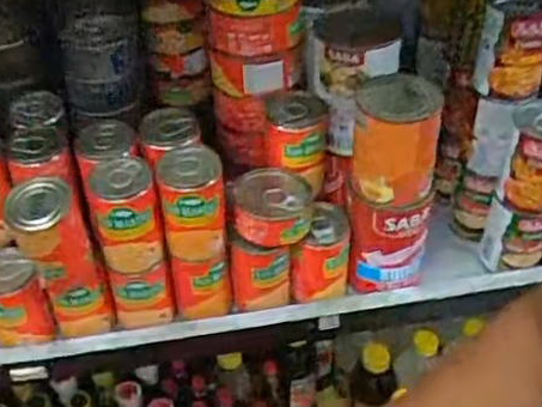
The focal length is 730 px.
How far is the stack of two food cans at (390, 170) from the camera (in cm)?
62.5
